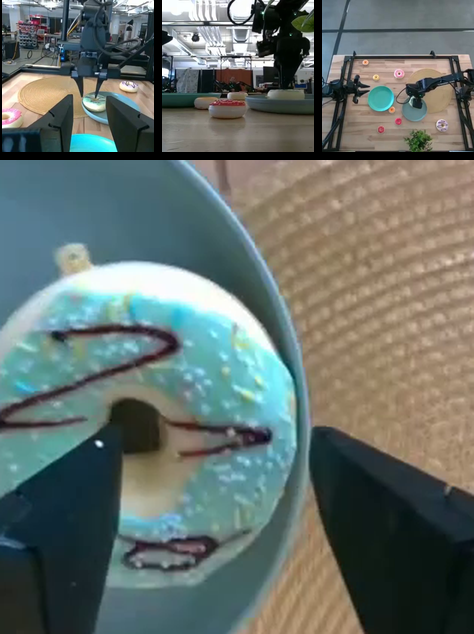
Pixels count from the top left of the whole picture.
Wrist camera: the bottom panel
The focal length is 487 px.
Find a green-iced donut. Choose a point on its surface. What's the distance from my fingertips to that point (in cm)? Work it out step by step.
Where the fingertips would meet: at (227, 457), depth ≈ 10.9 cm
Green-iced donut: at (139, 427), depth ≈ 12.0 cm
Forward = object depth − fingertip depth = 12.0 − 10.9 = 1.1 cm
Right of the fingertips ≈ -2.1 cm
Down from the fingertips ≈ -0.5 cm
Total distance = √(forward² + right² + down²) = √(1.1² + (-2.1)² + (-0.5)²) = 2.4 cm
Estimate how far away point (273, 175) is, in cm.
13.3
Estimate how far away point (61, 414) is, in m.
0.12
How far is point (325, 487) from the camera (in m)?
0.10
